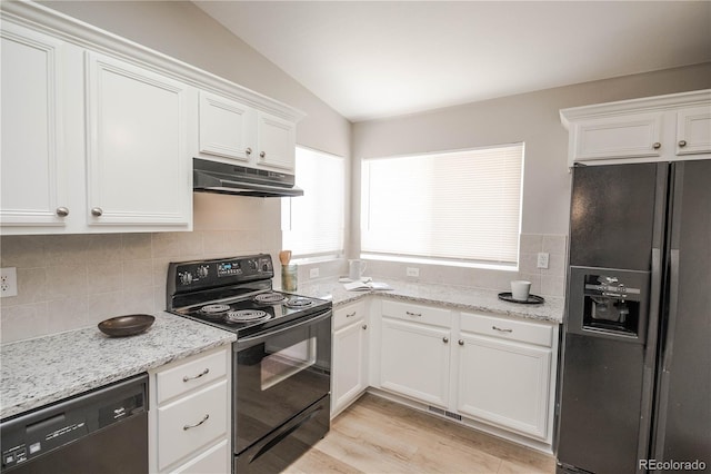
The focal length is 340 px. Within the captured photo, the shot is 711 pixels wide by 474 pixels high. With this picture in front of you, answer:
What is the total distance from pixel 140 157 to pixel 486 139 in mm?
2383

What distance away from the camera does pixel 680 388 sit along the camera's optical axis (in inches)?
63.7

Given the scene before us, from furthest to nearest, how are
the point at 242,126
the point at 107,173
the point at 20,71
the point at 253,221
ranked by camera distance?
1. the point at 253,221
2. the point at 242,126
3. the point at 107,173
4. the point at 20,71

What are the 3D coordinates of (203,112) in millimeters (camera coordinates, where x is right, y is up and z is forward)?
(-792, 647, 1771)

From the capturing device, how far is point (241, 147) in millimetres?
1958

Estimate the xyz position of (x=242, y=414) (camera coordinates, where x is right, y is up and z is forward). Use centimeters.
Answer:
(-55, -86, 164)

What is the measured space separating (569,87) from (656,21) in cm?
64

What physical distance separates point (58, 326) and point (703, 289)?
2.97 metres

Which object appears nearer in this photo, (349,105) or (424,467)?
(424,467)

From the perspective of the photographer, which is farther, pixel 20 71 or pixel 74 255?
pixel 74 255

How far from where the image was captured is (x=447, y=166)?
2938mm

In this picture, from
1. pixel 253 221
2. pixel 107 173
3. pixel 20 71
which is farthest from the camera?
pixel 253 221

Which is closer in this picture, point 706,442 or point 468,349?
point 706,442

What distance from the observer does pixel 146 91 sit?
1534 mm

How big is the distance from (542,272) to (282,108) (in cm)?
219

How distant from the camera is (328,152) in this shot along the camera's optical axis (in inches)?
122

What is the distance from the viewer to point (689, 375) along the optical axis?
5.25 feet

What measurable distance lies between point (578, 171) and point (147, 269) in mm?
2398

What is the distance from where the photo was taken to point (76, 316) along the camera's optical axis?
160 cm

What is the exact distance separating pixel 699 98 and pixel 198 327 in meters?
2.76

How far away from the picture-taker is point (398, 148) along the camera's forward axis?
3.15 meters

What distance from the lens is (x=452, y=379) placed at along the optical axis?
7.72 ft

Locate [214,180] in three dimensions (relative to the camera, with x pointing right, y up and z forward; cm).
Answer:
(-71, 28, 171)
